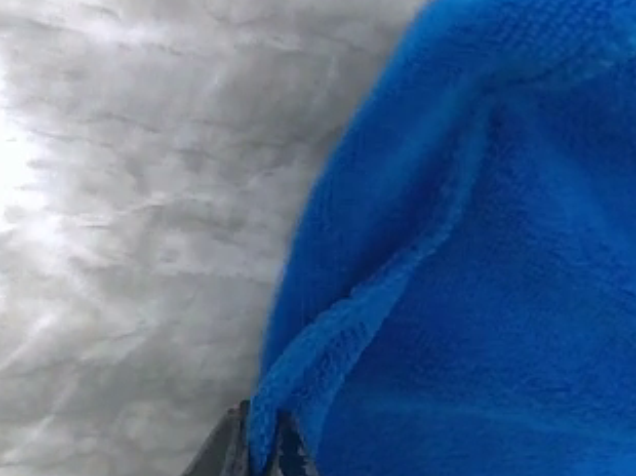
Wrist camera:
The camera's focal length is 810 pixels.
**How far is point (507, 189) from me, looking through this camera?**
About 0.143 metres

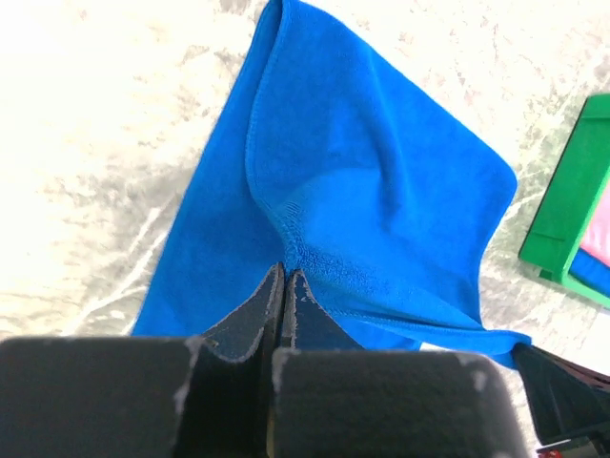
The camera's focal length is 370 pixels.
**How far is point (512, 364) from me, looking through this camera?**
About 0.329 metres

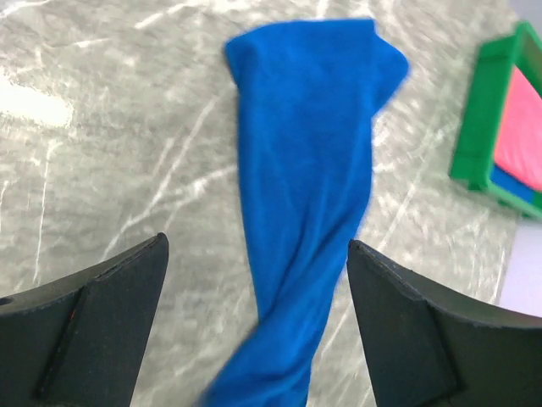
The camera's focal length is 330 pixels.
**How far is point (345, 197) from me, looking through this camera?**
About 0.374 metres

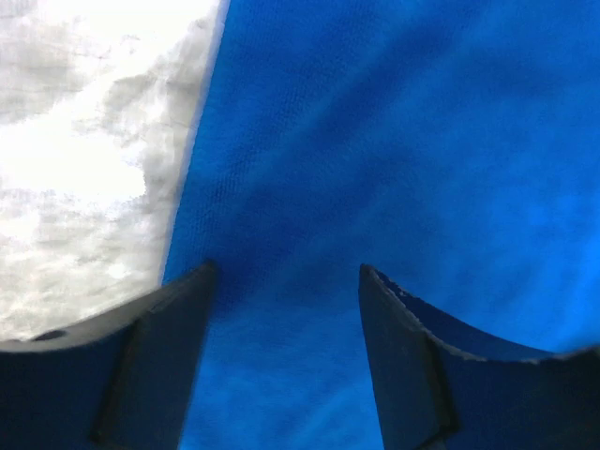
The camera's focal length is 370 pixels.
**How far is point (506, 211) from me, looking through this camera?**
About 0.165 metres

